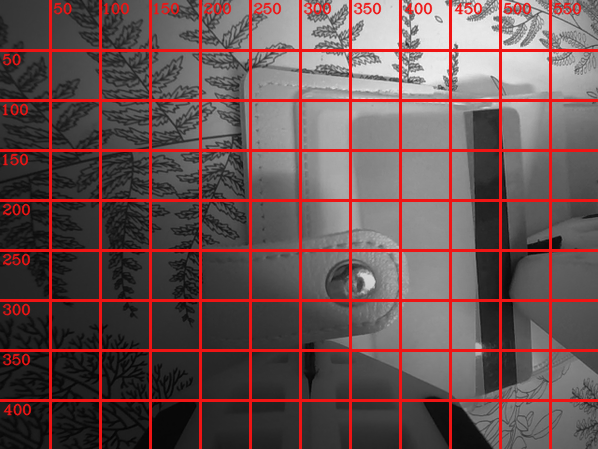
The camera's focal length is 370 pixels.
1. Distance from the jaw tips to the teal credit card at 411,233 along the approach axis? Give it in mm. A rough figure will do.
21 mm
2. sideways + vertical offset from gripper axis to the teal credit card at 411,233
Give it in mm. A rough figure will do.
29 mm to the right, then 25 mm up
